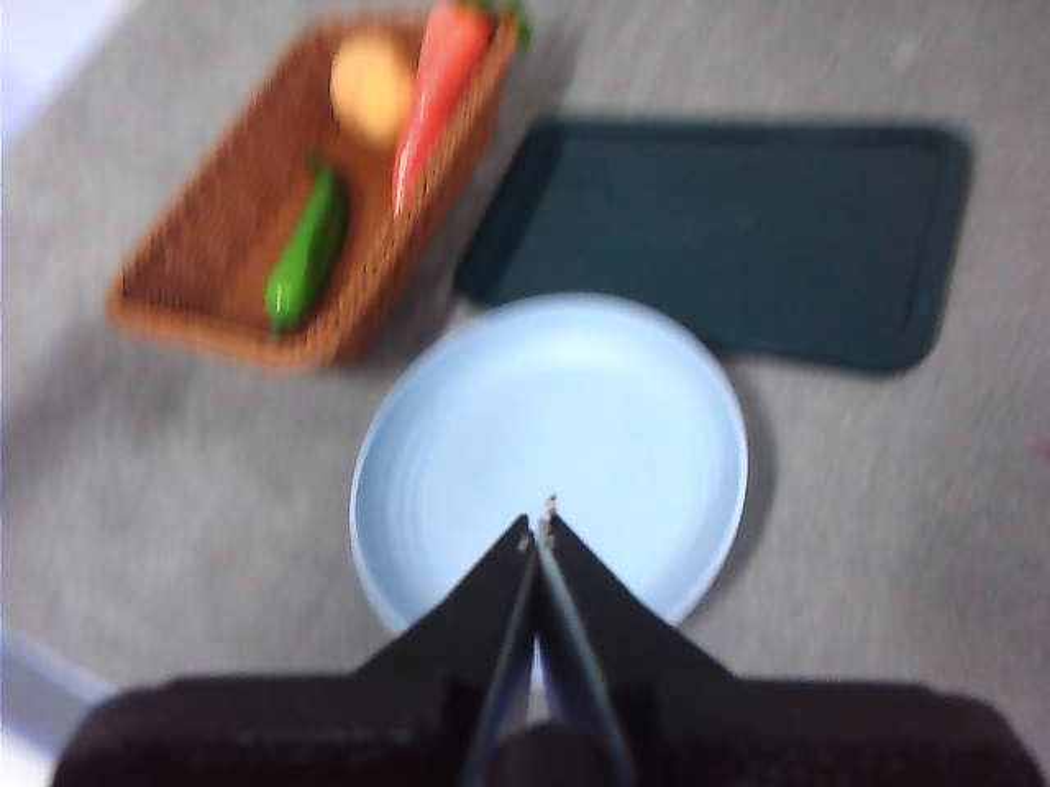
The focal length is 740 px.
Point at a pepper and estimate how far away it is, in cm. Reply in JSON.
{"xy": [305, 248], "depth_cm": 46.5}
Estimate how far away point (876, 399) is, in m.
0.347
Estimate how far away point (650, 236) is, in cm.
43.1
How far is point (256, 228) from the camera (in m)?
0.511
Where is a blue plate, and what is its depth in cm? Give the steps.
Pixel: (639, 409)
Endpoints: (354, 468), (747, 454)
Apparent size = sqrt((747 - 354)**2 + (468 - 454)**2) = 393 px
Real size ~ 19.9 cm
Depth = focal length * real size / apparent size = 740 * 19.9 / 393 = 37.5 cm
